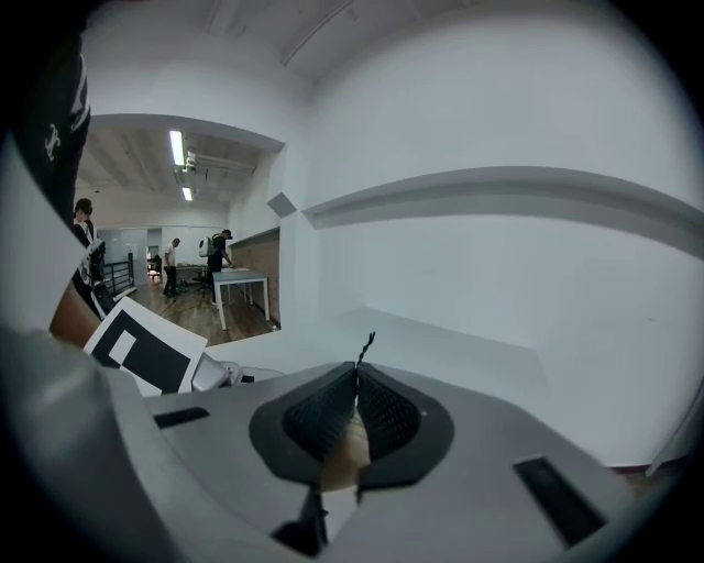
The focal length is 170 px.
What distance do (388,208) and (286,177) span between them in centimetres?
98.7

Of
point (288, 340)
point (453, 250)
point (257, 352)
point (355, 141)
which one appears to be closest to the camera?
point (257, 352)

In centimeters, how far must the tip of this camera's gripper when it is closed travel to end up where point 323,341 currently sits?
62.9

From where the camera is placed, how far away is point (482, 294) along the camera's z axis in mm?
695

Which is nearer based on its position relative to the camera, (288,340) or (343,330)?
(288,340)

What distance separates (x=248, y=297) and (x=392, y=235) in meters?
4.093

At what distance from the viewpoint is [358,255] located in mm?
1226

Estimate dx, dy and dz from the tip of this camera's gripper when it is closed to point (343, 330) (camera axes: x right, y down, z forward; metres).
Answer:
(-0.045, 0.180, 0.699)

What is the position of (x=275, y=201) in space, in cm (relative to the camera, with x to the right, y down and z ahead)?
(-77.9, -81.1, 146.2)

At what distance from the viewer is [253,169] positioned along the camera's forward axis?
2762 mm

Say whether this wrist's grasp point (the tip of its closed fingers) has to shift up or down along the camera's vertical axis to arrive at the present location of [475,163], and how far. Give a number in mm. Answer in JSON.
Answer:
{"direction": "up", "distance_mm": 565}

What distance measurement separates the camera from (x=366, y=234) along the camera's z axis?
115.2 cm

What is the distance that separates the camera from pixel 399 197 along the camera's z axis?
0.948m

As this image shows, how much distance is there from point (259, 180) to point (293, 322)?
2674 mm

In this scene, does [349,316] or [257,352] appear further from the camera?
[349,316]

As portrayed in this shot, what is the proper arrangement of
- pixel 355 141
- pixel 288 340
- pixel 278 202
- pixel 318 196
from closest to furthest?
pixel 288 340, pixel 355 141, pixel 318 196, pixel 278 202

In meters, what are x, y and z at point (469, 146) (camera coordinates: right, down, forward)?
(0.507, -0.605, 0.521)

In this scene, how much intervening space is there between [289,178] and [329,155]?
0.431 m

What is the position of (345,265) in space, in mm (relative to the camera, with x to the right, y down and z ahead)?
(-66, -143, 1320)

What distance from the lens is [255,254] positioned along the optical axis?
10.116ft

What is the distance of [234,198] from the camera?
421.6 cm

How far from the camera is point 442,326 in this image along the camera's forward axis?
33.12 inches

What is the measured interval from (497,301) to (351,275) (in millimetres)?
965

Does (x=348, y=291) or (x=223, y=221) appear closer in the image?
(x=348, y=291)

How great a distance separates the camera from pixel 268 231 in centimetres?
226.4

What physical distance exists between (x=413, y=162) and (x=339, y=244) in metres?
0.825

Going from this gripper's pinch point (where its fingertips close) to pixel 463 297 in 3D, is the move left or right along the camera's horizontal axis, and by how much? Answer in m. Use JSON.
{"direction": "right", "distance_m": 0.566}
